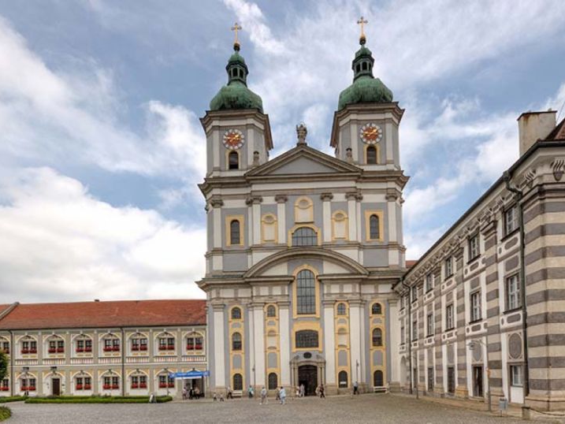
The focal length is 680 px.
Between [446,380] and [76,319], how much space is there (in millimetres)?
41578

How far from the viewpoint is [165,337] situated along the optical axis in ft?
219

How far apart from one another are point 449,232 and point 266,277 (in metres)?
23.5

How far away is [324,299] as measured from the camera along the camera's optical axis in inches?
2329

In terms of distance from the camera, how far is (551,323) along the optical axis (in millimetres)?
25174

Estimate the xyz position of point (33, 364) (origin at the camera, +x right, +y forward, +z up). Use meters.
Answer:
(-24.60, 67.06, -15.07)

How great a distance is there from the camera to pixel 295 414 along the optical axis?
35434 millimetres

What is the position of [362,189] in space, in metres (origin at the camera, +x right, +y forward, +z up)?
(7.29, 61.92, 2.06)

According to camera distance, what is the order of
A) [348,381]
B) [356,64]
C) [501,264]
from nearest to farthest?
[501,264], [348,381], [356,64]

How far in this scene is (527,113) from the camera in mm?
29389

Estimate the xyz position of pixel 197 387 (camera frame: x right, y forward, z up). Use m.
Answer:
(-8.16, 65.00, -16.82)

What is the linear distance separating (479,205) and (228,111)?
35314 millimetres

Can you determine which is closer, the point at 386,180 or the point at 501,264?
the point at 501,264

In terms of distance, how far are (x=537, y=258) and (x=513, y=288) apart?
10.9 feet

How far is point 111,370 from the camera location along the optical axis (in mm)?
66254

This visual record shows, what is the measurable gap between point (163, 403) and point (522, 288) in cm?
3342

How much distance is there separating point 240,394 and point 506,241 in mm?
34576

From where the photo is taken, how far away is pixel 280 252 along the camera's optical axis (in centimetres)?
5885

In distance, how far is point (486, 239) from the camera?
32271 mm

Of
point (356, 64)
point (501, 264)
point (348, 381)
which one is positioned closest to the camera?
point (501, 264)

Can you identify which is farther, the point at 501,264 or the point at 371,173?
the point at 371,173

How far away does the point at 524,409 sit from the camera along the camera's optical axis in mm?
24606

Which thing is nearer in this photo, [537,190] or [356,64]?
[537,190]
